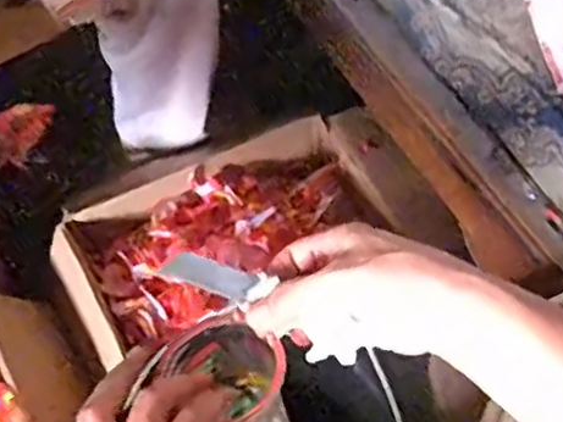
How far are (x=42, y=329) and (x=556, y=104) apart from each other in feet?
1.964

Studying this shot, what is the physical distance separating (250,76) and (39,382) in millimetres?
431

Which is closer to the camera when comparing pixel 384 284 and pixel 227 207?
pixel 384 284

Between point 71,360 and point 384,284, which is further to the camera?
point 71,360

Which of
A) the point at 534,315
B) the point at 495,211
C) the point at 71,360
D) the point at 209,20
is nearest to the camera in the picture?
the point at 534,315

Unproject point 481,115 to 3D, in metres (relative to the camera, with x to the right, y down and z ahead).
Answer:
(0.187, -0.089, 0.695)

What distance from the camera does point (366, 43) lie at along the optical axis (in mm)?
772

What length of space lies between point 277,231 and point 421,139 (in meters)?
0.197

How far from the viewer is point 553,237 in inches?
25.34

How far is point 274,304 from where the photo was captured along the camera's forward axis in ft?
1.362

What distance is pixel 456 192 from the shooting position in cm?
73.4

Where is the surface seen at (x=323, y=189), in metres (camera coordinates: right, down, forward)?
(0.051, -0.025, 0.905)

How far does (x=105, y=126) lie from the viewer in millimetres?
962

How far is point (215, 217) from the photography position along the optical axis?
90.7cm

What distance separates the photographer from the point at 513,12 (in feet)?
2.320

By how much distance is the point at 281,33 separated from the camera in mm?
903

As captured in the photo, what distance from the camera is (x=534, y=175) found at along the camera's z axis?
2.164 feet

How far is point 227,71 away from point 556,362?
663 mm

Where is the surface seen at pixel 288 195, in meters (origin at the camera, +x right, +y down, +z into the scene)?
(0.010, -0.017, 0.918)

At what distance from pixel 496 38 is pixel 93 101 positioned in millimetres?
498

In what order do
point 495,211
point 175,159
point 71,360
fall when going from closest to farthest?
point 495,211, point 71,360, point 175,159

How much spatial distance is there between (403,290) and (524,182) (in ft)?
1.069

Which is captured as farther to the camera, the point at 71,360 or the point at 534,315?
the point at 71,360
